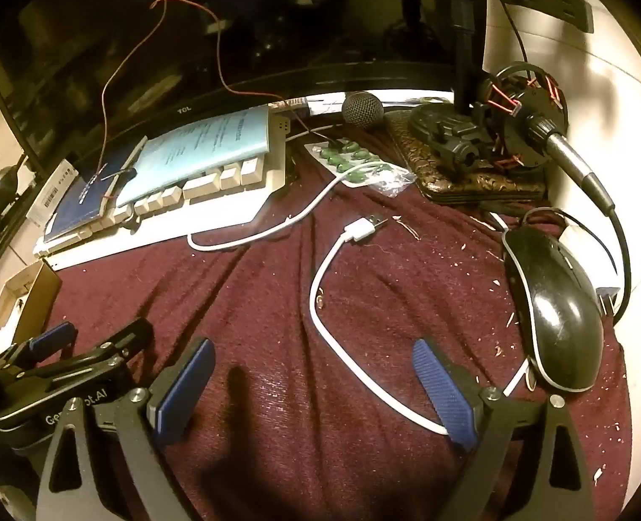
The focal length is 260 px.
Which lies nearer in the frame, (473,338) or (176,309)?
(473,338)

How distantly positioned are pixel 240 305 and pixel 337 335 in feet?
0.21

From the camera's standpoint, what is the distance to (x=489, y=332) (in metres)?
0.12

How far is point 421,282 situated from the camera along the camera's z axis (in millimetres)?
144

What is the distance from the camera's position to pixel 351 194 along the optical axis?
0.20 meters

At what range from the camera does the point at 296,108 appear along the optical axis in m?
0.28

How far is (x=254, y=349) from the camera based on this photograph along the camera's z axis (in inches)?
5.25

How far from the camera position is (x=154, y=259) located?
0.19 metres

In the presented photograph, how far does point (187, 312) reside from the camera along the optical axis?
0.501 ft

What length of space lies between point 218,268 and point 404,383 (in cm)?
14.0

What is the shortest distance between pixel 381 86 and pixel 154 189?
266mm

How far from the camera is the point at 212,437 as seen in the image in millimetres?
102

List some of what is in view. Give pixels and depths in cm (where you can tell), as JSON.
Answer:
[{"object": "mount", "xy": [533, 112]}, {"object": "microphone", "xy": [364, 109], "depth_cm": 24.2}, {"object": "black mouse", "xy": [556, 307]}, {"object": "ornate dark case", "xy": [476, 180], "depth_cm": 16.9}, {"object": "white USB cable", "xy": [358, 230]}]

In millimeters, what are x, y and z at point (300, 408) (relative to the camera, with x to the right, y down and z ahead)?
(-9, 72, 111)

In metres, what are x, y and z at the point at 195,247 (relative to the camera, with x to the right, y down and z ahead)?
(-0.099, -0.010, 0.189)

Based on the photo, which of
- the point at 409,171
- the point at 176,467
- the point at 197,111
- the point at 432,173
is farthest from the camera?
the point at 197,111

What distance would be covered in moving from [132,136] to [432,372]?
0.41 metres

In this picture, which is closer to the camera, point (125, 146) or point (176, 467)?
point (176, 467)
